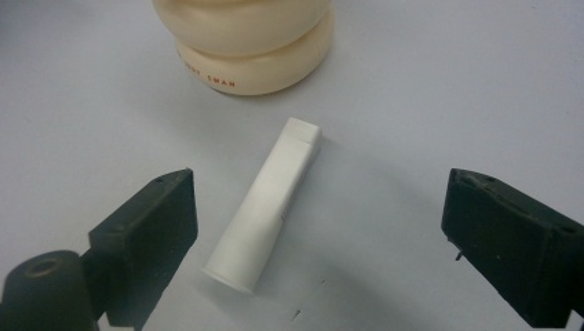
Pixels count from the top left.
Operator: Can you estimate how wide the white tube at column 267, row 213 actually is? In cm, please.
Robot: 2.1
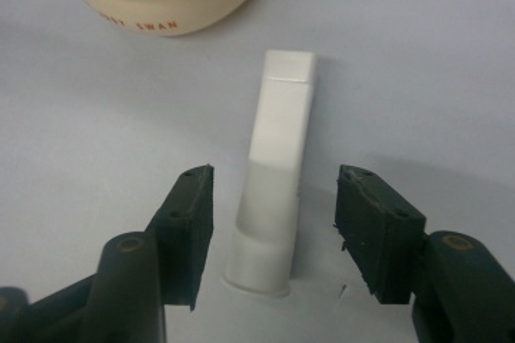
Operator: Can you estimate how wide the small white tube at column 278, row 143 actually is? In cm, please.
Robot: 1.9
